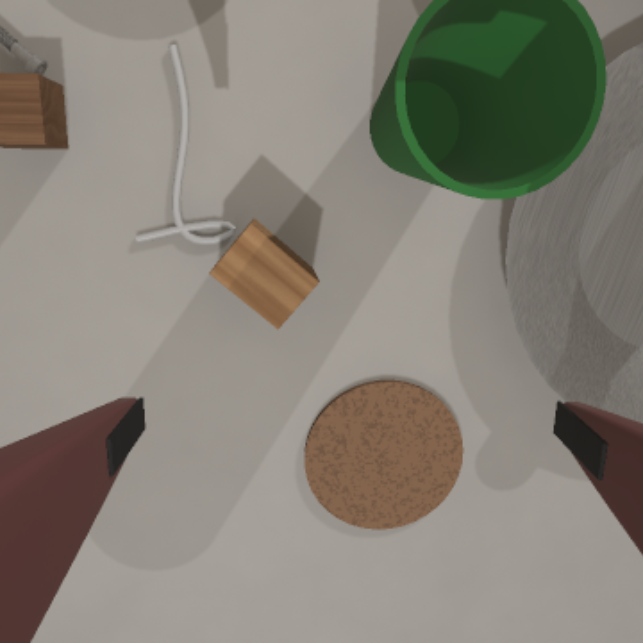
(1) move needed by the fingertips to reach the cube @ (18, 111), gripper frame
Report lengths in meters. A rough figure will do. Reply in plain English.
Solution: 0.13 m left, 0.09 m up and 0.12 m forward to get there.
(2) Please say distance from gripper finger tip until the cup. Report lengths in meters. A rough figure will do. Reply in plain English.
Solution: About 0.16 m from the cup.
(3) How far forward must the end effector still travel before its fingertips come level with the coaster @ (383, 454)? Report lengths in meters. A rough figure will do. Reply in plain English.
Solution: Roughly 0.15 m.
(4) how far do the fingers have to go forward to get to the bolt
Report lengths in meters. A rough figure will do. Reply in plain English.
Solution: Around 0.14 m forward.
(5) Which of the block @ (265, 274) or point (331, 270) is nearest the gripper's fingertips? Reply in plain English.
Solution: Go with the block @ (265, 274).
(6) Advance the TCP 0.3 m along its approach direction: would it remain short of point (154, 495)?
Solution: No
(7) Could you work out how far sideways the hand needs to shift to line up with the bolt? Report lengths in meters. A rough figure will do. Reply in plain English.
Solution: Close to 0.14 m left.
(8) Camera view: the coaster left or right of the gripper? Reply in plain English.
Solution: That's right.
